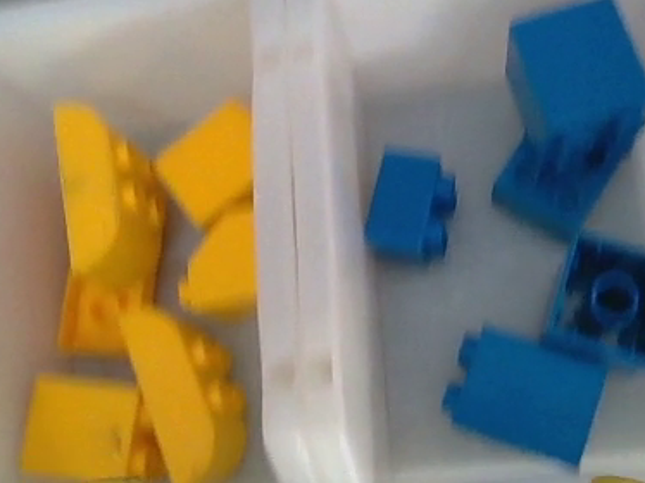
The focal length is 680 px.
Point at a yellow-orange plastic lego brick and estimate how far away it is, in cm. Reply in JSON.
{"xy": [194, 401], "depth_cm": 21.5}
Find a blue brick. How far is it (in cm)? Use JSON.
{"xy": [616, 301], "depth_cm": 19.7}
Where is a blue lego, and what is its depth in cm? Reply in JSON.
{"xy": [413, 206], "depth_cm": 21.9}
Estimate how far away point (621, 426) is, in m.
0.22
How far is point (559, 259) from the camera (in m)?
0.24
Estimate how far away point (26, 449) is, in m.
0.22
